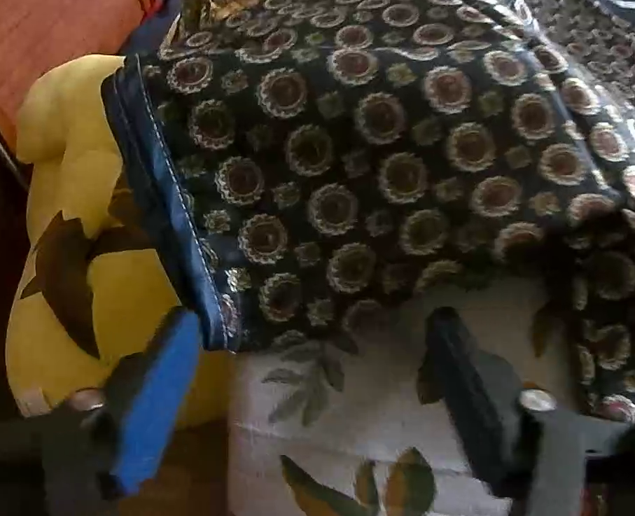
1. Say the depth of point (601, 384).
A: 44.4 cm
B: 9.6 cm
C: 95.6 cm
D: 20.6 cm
B
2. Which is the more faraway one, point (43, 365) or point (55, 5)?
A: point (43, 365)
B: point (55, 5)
B
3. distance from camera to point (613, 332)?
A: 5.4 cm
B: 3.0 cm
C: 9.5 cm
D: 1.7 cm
C
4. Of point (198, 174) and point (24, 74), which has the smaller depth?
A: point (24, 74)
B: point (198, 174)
B
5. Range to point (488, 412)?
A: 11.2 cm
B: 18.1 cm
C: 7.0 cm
C
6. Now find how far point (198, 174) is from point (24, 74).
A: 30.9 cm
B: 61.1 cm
B
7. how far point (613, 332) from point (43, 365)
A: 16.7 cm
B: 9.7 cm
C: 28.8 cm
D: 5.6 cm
C
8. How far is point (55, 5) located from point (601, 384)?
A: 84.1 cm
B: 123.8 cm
A
